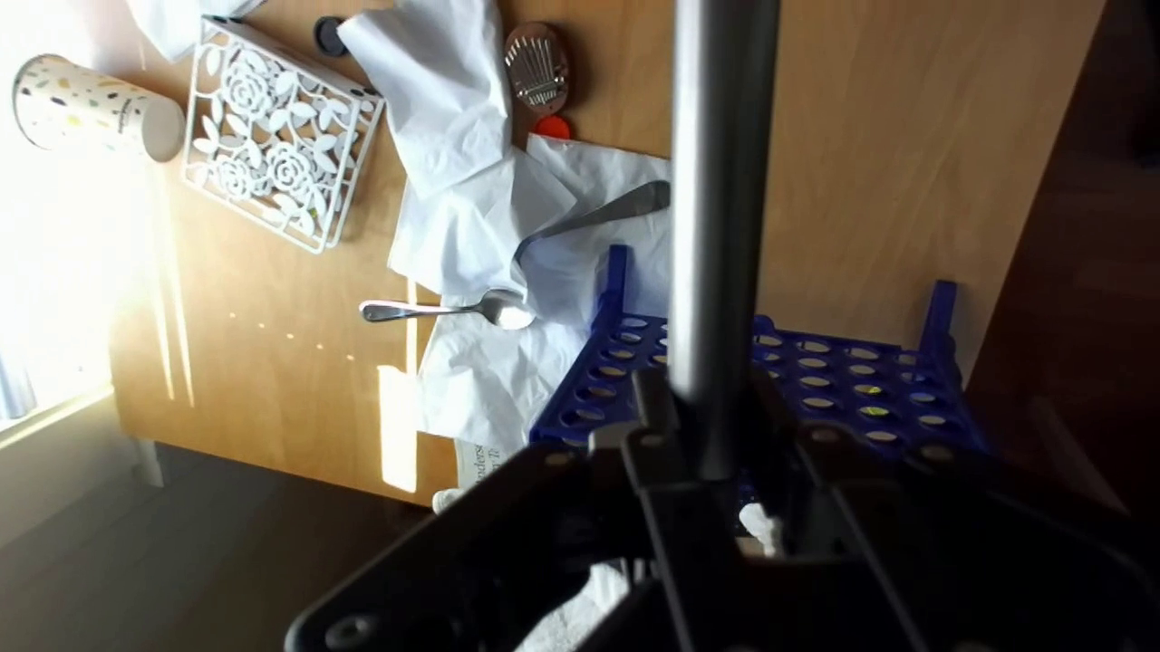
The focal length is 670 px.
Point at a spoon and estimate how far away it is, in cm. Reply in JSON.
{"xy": [499, 311], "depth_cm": 62.0}
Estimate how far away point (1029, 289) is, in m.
1.220
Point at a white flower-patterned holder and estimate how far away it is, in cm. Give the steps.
Pixel: (287, 169)
Opposite edges: (190, 90), (357, 180)
Apparent size = sqrt((357 - 190)^2 + (180 - 90)^2) = 190 px
True size ≈ 16.0 cm
Depth = focal length * true size / apparent size = 670 * 16.0 / 190 = 56.4 cm
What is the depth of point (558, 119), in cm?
54.6
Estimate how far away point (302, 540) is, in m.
1.279
